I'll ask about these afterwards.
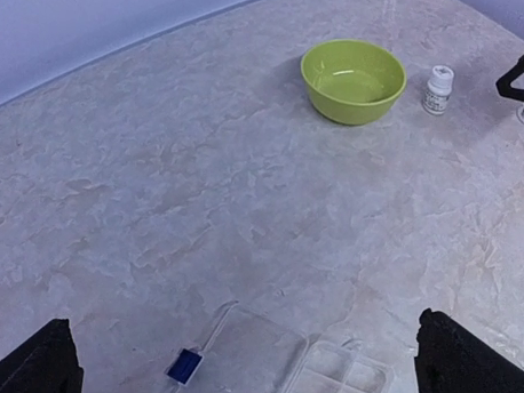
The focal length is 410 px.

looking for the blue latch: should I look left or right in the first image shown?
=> left
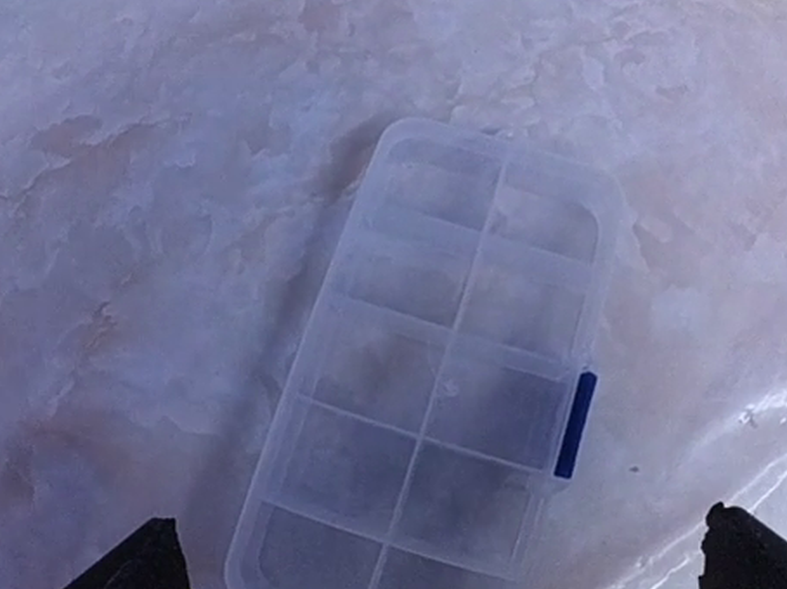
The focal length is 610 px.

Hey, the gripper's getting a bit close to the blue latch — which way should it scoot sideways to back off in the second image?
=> left
